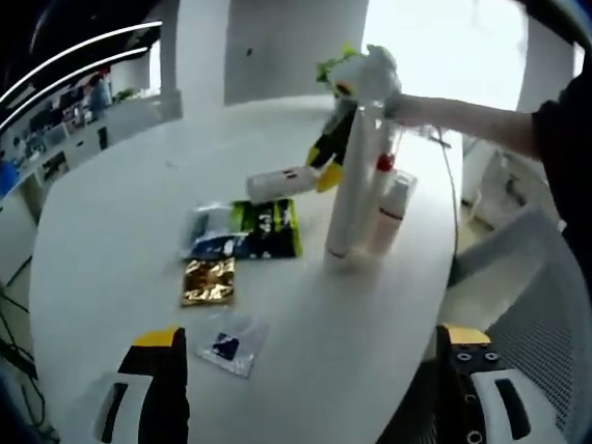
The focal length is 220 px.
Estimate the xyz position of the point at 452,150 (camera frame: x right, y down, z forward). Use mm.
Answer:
(698, -335, 775)

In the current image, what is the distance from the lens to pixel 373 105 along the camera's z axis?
0.14 meters

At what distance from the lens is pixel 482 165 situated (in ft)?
4.97

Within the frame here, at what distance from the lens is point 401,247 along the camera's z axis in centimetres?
28.7

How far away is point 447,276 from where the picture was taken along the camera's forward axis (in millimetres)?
246

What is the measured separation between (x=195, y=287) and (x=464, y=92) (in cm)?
246.7

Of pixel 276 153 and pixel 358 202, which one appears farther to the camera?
pixel 276 153

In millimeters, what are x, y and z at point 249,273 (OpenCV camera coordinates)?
(-53, 58, 243)

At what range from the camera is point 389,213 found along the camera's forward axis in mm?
207

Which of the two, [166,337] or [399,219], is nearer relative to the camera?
[166,337]

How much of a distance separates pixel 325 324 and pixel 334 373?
0.05 metres

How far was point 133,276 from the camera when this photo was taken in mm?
221

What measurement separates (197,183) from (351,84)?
1.053ft

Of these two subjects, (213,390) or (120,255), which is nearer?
(213,390)

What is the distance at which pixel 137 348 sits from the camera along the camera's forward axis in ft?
0.21

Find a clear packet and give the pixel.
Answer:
[229, 343]

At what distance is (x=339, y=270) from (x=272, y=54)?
9.741ft

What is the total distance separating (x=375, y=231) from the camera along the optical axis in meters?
0.23
